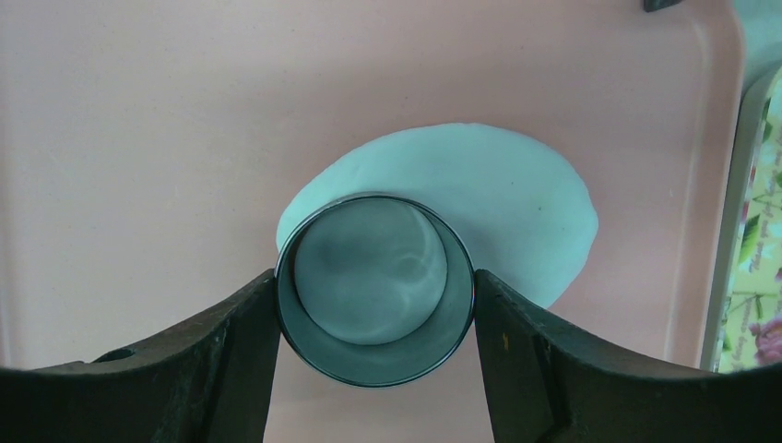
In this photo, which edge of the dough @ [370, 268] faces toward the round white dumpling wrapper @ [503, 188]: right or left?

Right

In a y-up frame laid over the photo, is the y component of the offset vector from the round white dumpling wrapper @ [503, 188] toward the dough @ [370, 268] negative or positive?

Negative

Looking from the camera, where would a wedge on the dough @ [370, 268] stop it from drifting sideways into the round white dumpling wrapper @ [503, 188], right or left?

Right

